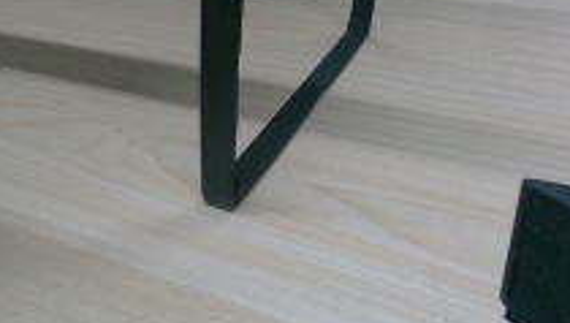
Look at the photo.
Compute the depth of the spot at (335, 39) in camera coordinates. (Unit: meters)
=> 0.241
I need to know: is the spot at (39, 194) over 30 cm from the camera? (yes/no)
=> No.
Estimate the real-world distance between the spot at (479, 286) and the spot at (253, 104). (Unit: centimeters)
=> 8.9
